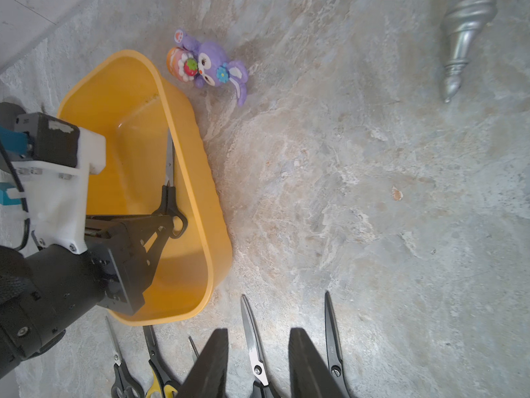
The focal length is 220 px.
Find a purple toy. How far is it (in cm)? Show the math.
Pixel: (220, 71)
Opposite edges: (200, 87), (219, 45)
Size in pixels = sqrt((219 - 200)**2 + (87 - 45)**2) = 46 px
Actual size ~ 4.6 cm
Depth = focal length * actual size / size in pixels = 220 * 4.6 / 46 = 22.0 cm
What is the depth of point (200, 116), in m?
0.263
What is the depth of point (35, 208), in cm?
17.0
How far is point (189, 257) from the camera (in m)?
0.287
